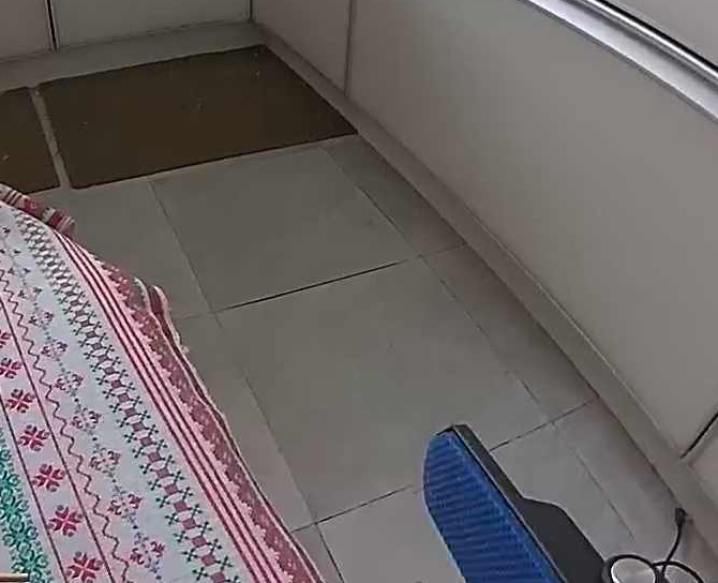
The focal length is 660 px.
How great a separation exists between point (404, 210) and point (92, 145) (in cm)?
51.2

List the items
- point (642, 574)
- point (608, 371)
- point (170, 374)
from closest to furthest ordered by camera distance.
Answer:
point (642, 574), point (170, 374), point (608, 371)

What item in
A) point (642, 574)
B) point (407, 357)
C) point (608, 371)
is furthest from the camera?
point (407, 357)

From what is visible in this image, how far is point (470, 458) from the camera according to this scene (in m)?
0.106

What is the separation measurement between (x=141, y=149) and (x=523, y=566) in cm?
101.8

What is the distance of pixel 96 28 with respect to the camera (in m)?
1.088

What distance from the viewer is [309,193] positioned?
0.957m

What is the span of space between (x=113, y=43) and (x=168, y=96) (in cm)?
16.3

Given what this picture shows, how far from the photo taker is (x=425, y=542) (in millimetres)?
594

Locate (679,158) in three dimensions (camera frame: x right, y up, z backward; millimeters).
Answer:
(289, 107, -523)

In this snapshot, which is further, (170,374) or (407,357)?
(407,357)

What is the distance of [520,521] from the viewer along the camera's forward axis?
0.091 meters

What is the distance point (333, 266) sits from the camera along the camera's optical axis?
0.851 meters

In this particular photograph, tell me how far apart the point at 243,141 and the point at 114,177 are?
22.3cm

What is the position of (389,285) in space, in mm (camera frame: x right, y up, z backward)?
(39, 7, -840)

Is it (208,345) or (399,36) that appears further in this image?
(399,36)

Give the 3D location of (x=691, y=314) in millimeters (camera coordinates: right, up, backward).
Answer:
(312, -24, -556)

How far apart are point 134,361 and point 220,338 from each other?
1.194 feet

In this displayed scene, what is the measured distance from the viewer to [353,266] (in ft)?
2.809

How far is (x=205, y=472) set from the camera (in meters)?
0.328

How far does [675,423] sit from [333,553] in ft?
1.162

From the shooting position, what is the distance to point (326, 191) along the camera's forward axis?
967 millimetres

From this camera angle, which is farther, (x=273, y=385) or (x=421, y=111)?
(x=421, y=111)
